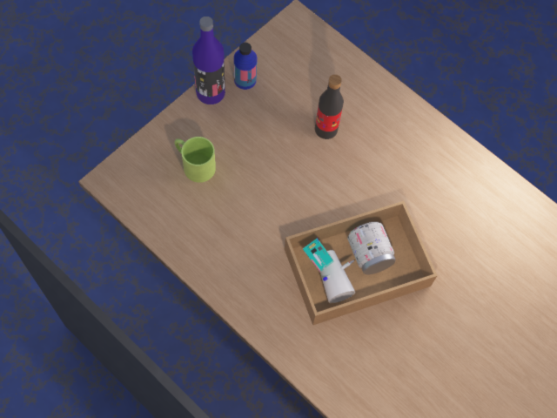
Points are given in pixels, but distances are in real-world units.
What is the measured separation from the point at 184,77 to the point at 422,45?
90.4 cm

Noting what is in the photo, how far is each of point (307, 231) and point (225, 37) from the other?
142.2 cm

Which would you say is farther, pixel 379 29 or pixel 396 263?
pixel 379 29

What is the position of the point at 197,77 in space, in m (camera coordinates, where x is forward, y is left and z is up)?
(2.112, 0.202, 0.327)

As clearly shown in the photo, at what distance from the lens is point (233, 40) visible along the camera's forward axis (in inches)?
125.70

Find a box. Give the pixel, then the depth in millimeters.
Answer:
(318,255), 1950 millimeters

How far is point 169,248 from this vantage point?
2.04 meters

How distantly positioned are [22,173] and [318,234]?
1350mm

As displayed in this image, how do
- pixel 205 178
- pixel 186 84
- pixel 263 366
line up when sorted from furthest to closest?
pixel 186 84, pixel 263 366, pixel 205 178

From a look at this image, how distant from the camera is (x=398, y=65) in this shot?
317.5 centimetres

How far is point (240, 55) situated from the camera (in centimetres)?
211.9

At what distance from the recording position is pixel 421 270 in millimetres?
2035

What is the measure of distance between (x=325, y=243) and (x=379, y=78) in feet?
1.64

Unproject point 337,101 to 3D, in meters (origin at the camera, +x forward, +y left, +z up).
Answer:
(2.033, -0.140, 0.257)

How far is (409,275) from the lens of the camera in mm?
2030

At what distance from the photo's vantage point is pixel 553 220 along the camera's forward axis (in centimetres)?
210.7

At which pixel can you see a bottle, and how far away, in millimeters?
(209, 64), 2039 millimeters

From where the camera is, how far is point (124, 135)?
3009 millimetres
